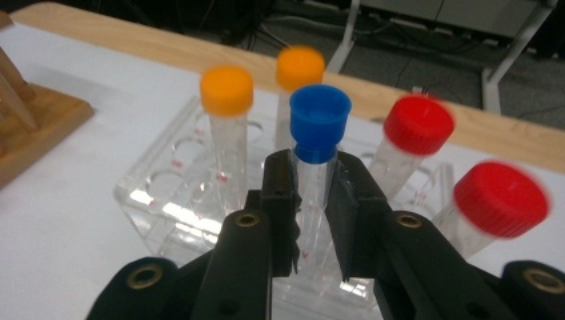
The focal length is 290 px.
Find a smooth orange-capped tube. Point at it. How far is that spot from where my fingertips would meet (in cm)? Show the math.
Where the fingertips would meet: at (304, 176), depth ≈ 11.2 cm
Smooth orange-capped tube: at (227, 82), depth ≈ 11.1 cm
Ahead = object depth − fingertip depth = 11.1 − 11.2 = -0.1 cm
Right of the fingertips ≈ -3.0 cm
Down from the fingertips ≈ -3.6 cm
Straight-line distance = √(ahead² + right² + down²) = √((-0.1)² + (-3.0)² + (-3.6)²) = 4.7 cm
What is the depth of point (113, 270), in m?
0.180
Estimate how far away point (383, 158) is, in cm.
11.3
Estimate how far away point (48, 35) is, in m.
0.352
